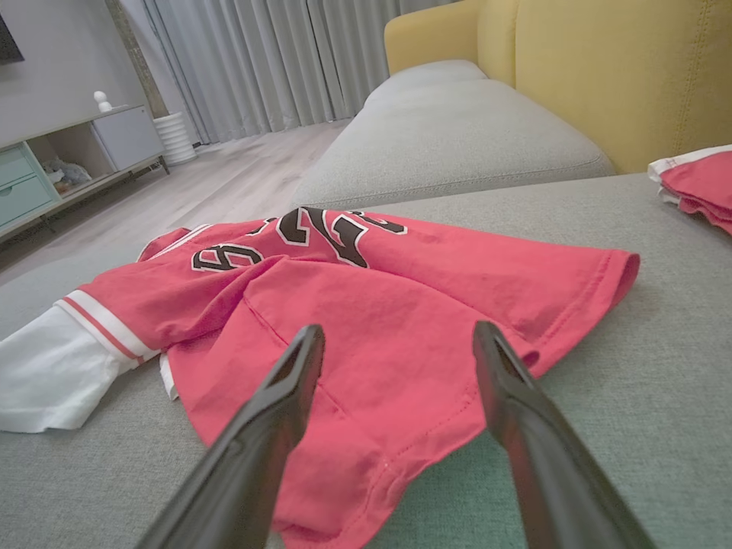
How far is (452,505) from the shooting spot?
0.142 metres

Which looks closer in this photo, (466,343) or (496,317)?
(466,343)

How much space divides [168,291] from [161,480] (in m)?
0.126

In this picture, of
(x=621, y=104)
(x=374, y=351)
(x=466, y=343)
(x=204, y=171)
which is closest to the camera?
(x=466, y=343)

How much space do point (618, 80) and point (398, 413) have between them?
0.699m

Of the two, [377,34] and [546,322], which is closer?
[546,322]

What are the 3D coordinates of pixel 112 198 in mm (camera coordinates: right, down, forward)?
(-1706, -507, 2671)

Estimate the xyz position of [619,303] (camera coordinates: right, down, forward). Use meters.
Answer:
(0.148, 0.016, 0.207)

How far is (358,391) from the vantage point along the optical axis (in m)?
0.175

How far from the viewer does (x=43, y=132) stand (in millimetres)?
2136

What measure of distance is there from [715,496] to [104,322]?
1.091 ft

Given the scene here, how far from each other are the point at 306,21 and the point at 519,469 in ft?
12.980

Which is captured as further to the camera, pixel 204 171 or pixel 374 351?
pixel 204 171

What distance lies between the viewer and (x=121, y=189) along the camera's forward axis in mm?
2876

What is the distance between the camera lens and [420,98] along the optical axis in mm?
1119

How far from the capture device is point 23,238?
2.242m

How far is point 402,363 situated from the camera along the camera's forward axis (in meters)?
0.174

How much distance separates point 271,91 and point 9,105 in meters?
1.962

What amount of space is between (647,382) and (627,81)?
1.947 ft

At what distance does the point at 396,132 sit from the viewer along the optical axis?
80.7cm

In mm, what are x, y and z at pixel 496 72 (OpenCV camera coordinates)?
(571, -883, 1670)

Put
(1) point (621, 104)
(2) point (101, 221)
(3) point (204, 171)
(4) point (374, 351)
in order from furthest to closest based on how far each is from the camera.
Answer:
(3) point (204, 171)
(2) point (101, 221)
(1) point (621, 104)
(4) point (374, 351)

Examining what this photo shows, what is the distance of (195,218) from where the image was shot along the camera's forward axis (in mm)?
1895
